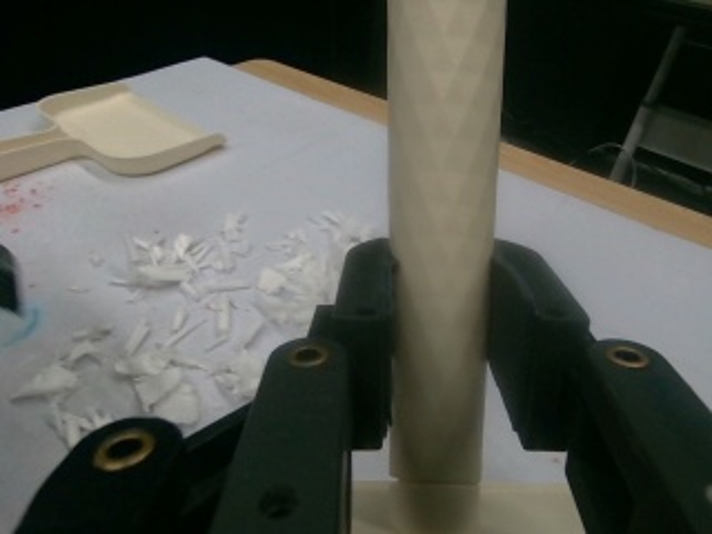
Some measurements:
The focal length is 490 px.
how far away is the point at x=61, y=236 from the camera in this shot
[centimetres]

Approximately 36.8 cm.

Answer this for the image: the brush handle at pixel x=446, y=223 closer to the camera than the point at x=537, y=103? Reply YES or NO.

YES

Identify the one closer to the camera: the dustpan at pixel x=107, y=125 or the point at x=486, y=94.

Pretty sure it's the point at x=486, y=94.

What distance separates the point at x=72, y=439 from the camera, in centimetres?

The depth is 24.6 cm.

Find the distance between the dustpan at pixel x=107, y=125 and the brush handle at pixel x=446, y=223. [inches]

Around 19.9 in.

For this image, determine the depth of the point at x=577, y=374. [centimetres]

7.3 cm or so.

